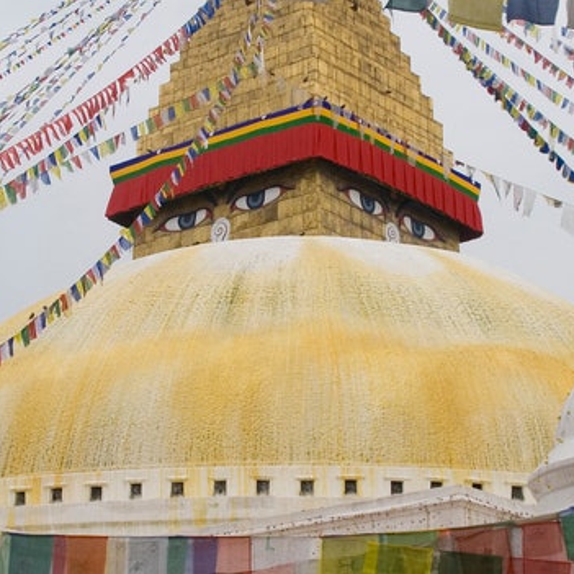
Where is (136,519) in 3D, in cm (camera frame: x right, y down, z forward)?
(-163, 251, 1745)

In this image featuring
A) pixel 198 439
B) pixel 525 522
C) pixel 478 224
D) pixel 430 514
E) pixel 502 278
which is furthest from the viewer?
pixel 478 224

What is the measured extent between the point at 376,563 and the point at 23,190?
16.8 feet

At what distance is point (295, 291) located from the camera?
800 inches

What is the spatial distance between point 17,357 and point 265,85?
8152mm

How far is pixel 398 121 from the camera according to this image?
27.4m

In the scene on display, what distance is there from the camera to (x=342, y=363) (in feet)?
60.9

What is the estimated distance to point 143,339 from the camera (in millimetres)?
19751

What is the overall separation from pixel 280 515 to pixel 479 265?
799cm

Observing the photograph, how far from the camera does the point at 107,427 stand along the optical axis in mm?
18264

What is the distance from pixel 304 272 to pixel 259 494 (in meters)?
4.20

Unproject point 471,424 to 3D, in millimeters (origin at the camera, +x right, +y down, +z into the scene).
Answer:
(2058, 1529, 18004)

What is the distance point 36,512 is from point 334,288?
16.1ft

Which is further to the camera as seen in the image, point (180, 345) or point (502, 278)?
point (502, 278)

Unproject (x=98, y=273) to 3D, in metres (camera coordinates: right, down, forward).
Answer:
(-1.30, -0.09, 11.13)

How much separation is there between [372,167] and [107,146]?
506 inches

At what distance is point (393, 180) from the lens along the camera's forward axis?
2598cm

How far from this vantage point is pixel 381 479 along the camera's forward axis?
57.0 feet

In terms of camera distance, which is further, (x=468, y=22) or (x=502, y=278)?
(x=502, y=278)

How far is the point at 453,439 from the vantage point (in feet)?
58.4

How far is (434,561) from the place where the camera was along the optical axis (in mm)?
8597

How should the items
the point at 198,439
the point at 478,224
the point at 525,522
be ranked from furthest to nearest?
the point at 478,224
the point at 198,439
the point at 525,522

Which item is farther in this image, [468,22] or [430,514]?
[430,514]
